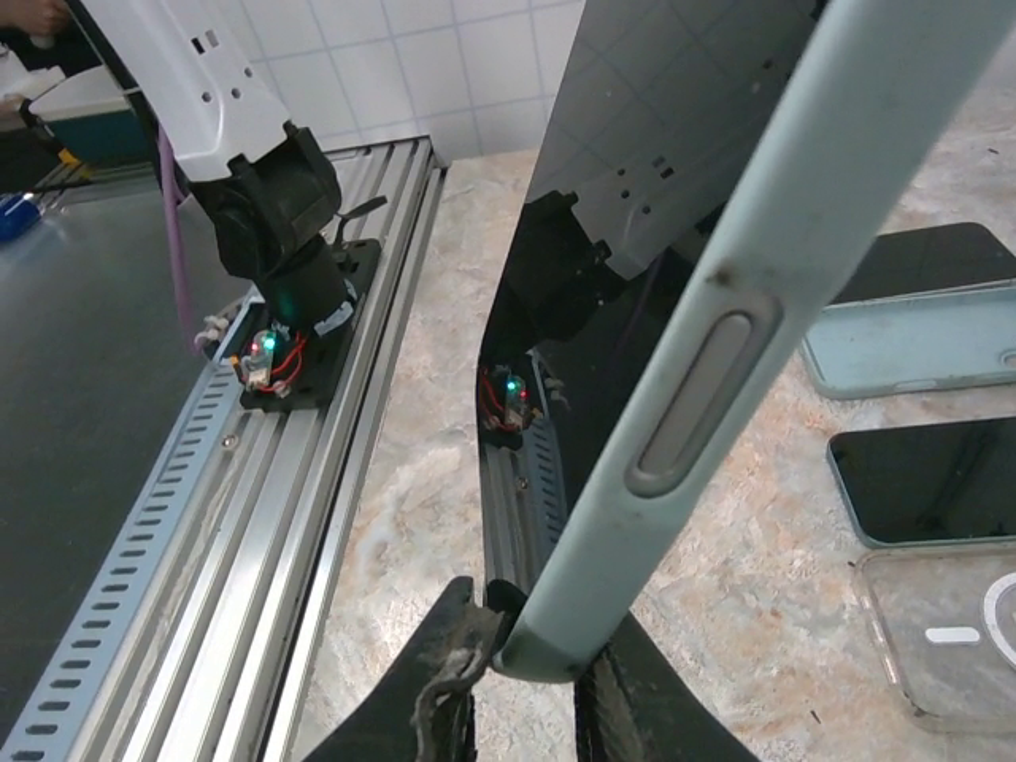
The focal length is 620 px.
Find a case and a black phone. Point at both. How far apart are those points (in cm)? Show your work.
Case: at (940, 604), depth ≈ 28.0 cm
Black phone: at (937, 483), depth ≈ 31.1 cm
Gap in the image plane ≈ 5.4 cm
Depth gap = 31.1 - 28.0 = 3.1 cm
Total distance = √(gap in the image plane² + depth gap²) = √(5.4² + 3.1²) = 6.2 cm
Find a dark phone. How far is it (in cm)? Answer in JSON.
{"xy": [958, 254], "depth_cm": 42.1}
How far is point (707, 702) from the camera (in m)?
0.269
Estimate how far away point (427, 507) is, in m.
0.367
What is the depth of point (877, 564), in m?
0.297
